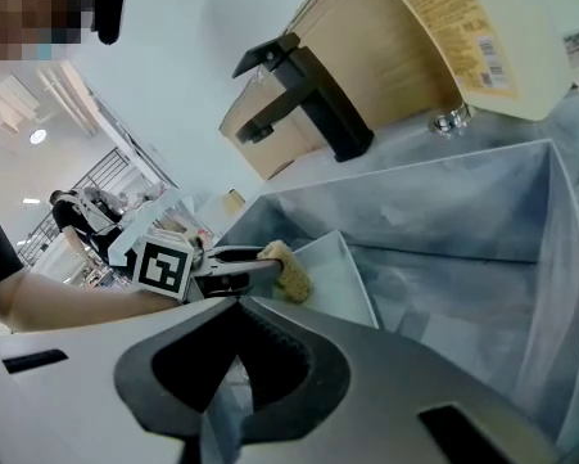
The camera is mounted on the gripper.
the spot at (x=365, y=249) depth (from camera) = 30.9 centimeters.
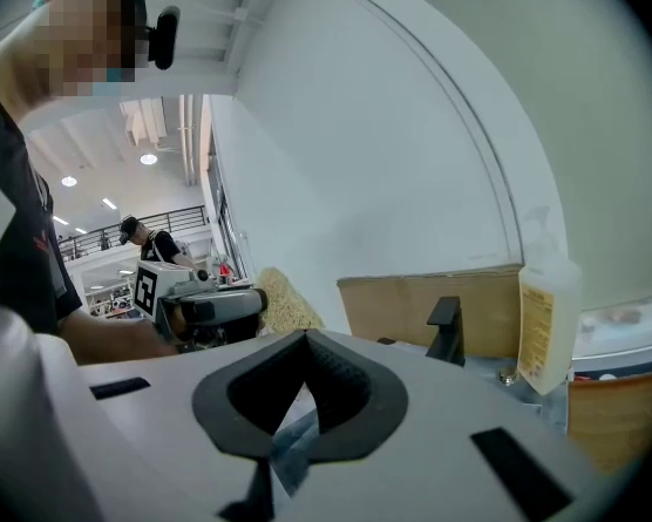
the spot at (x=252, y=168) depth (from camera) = 116.8 centimeters.
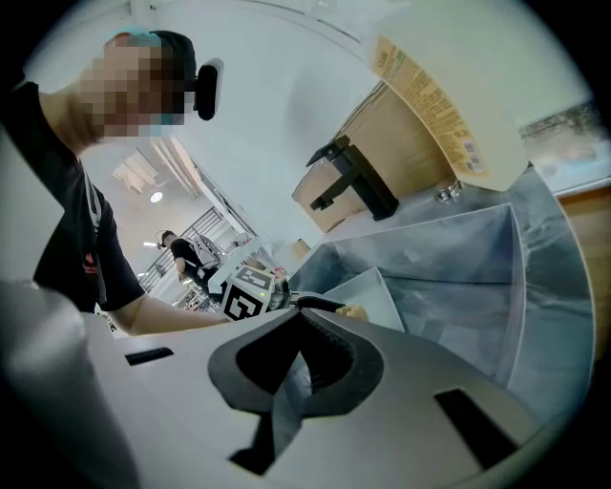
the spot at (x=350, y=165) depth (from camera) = 23.1 centimeters.
